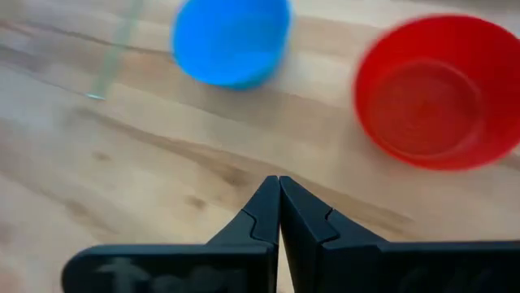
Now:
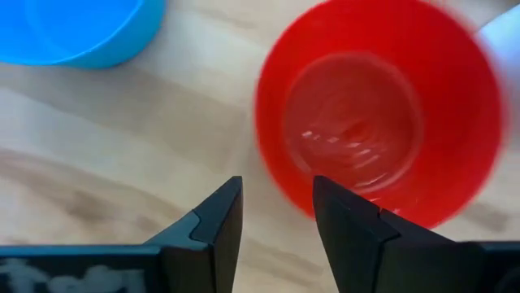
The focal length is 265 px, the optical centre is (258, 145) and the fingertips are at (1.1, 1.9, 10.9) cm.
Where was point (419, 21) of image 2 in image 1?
[470, 31]
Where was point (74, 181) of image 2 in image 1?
[227, 160]
